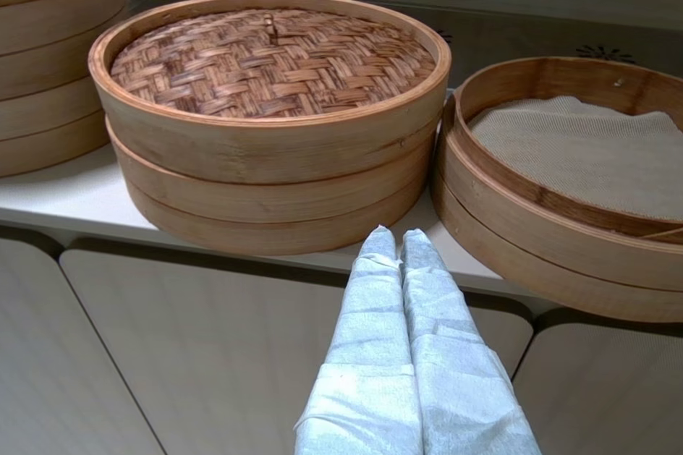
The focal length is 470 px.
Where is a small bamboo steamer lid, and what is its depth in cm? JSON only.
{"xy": [264, 150], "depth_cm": 28.4}
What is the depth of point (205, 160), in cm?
29.3
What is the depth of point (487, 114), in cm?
43.8
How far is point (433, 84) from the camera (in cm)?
32.3
